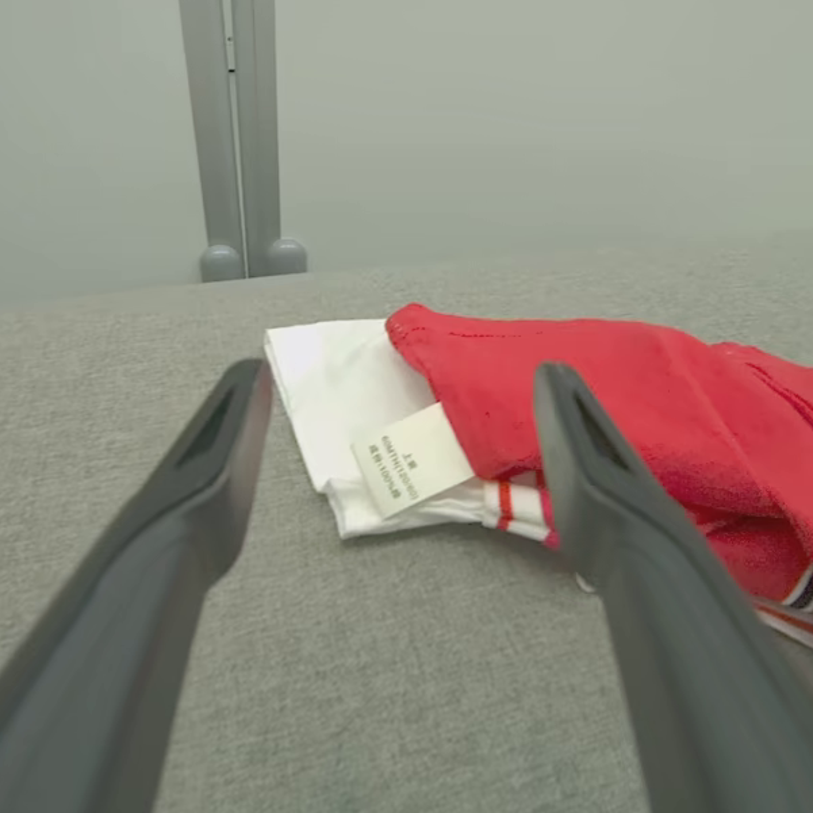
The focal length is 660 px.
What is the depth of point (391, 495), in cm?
20.1
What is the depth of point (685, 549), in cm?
7.1
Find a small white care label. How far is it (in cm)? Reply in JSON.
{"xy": [411, 463], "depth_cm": 20.3}
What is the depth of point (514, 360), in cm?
22.3
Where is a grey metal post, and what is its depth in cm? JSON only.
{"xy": [234, 84], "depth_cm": 57.3}
